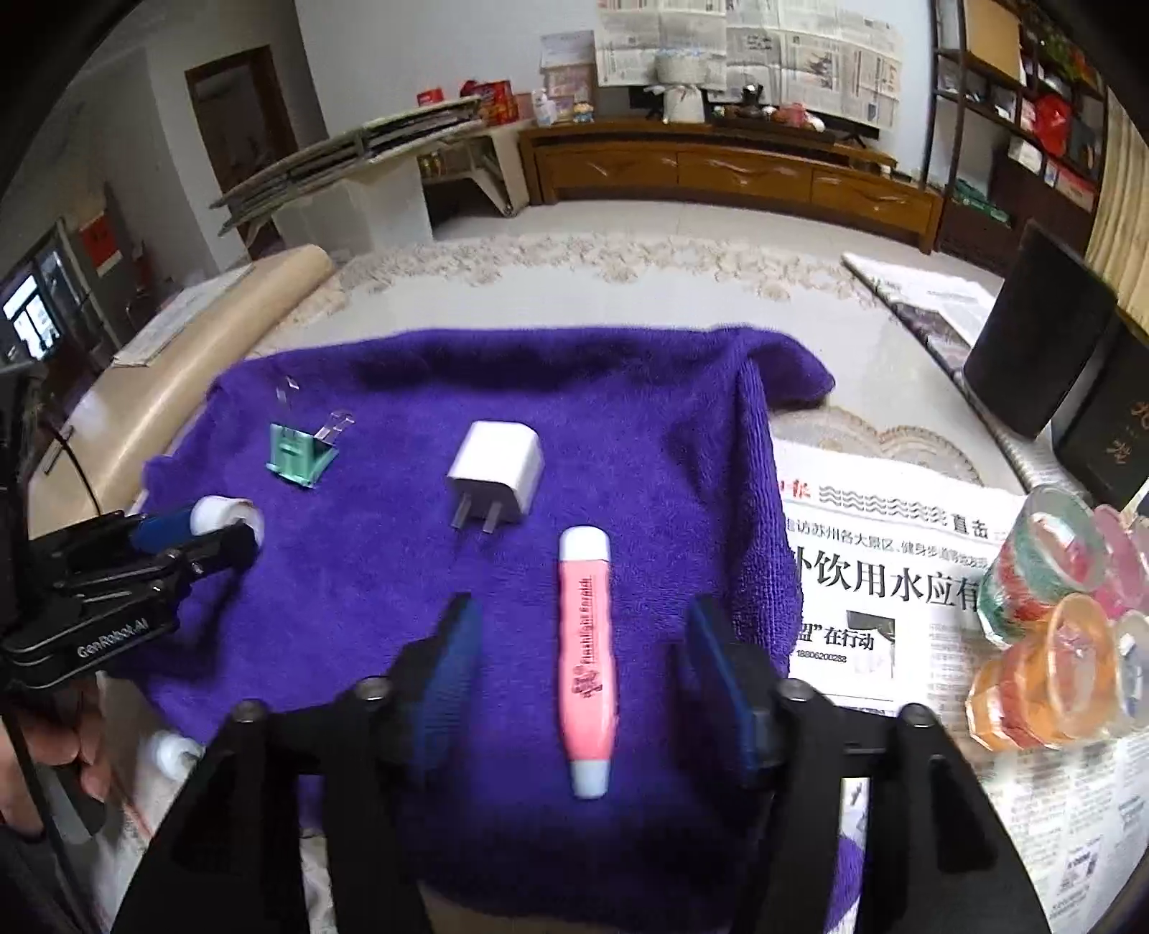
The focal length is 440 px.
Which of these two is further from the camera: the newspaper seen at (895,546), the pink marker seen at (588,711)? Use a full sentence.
Between the newspaper seen at (895,546) and the pink marker seen at (588,711), the object deeper in the scene is the newspaper.

